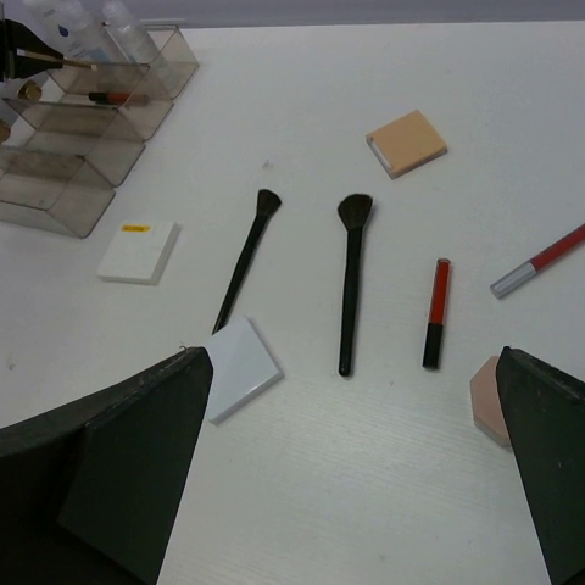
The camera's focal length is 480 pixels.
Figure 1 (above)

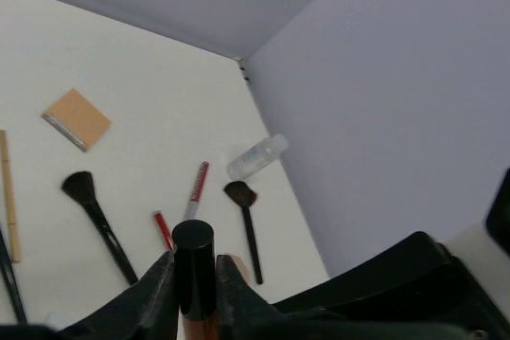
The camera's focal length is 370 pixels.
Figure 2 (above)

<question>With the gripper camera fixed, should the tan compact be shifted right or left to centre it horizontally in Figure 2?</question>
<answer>Right</answer>
